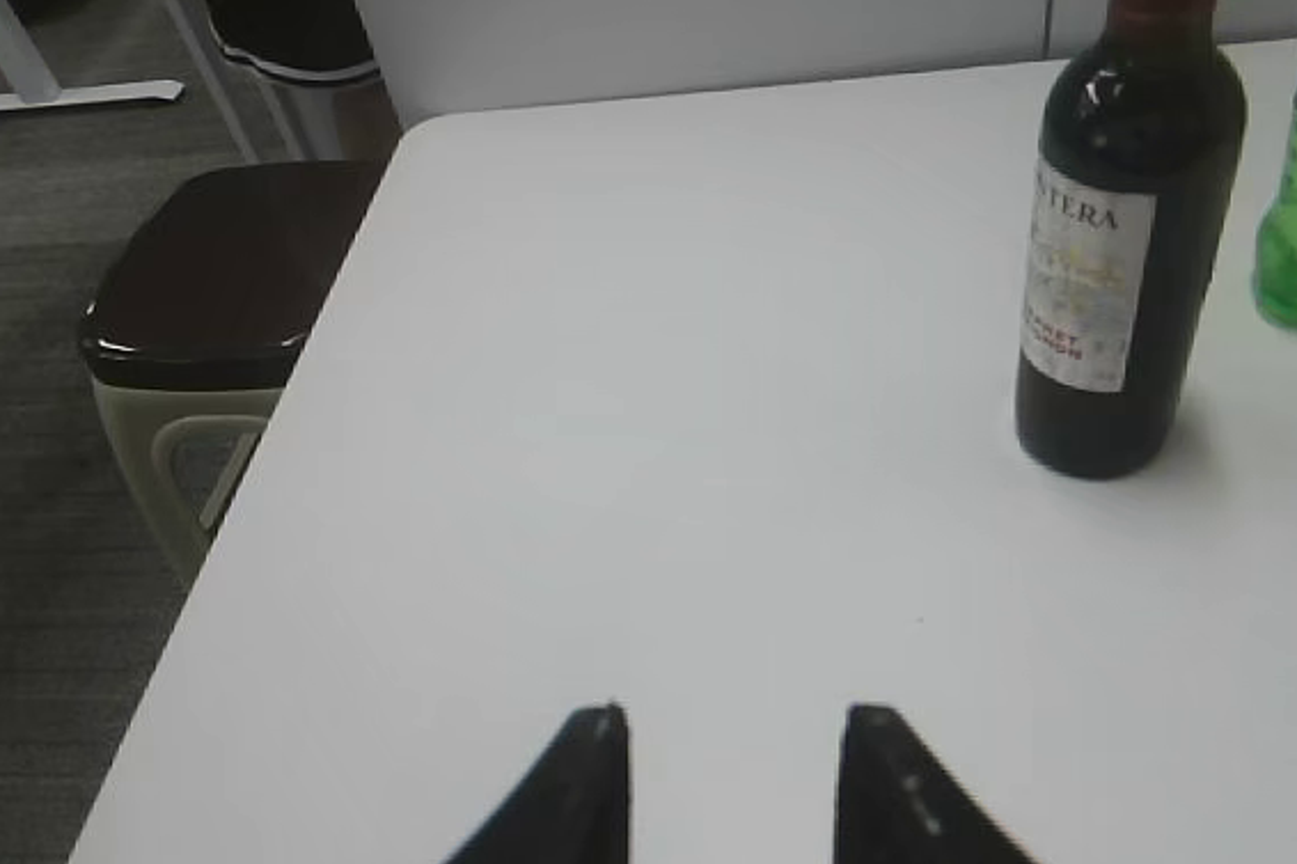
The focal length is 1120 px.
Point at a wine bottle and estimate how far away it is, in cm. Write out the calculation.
Position in the image: (1144, 111)
Edges: (1033, 206), (1218, 237)
Size in pixels = √((1218 − 1033)² + (237 − 206)²) = 188 px
Real size ≈ 6.1 cm
Depth = focal length × real size / size in pixels = 1120 × 6.1 / 188 = 36.3 cm
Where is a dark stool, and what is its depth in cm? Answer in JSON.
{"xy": [195, 324], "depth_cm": 95.3}
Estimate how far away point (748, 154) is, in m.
0.65
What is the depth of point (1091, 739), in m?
0.38
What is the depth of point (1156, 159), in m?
0.35
